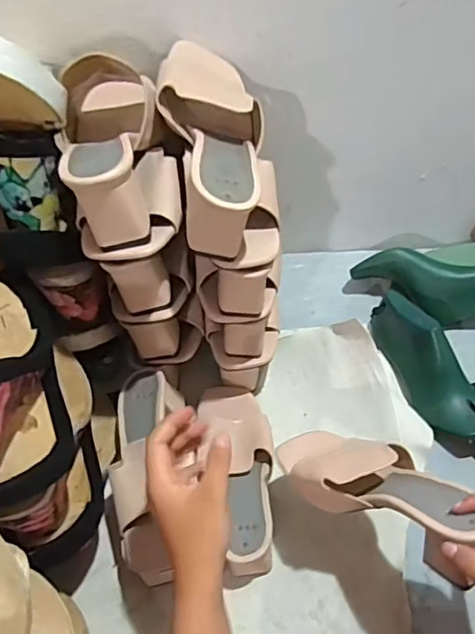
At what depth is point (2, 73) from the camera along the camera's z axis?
16.95 inches

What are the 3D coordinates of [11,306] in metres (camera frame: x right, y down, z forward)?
(-0.195, -0.002, 0.518)

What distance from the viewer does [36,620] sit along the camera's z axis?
1.404ft

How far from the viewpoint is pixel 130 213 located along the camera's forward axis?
47.2 cm

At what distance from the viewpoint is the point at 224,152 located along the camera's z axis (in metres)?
0.510

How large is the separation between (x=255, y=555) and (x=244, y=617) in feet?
0.276

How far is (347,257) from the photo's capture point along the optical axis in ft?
2.642

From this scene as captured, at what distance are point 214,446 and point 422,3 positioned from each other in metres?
0.476

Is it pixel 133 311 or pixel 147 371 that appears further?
pixel 147 371

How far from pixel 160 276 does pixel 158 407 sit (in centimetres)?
14.5

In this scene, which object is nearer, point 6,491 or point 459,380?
point 6,491

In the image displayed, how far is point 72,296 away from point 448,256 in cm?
53.4

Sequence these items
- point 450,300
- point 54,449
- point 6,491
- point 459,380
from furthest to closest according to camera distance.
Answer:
point 450,300 > point 459,380 > point 54,449 > point 6,491

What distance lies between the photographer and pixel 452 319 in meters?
0.714

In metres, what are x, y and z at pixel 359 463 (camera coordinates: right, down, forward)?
(0.109, 0.131, 0.450)

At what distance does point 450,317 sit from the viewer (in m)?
0.713

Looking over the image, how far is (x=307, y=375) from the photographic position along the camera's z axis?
2.245ft

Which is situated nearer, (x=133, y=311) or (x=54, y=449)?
(x=54, y=449)

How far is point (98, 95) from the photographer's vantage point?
2.061 feet

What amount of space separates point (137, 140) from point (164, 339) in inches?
7.61

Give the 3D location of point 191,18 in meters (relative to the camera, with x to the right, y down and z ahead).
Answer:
(-0.036, -0.272, 0.588)

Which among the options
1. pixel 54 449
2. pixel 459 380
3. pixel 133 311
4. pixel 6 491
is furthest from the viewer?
pixel 459 380

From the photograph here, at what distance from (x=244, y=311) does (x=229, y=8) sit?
0.921 ft
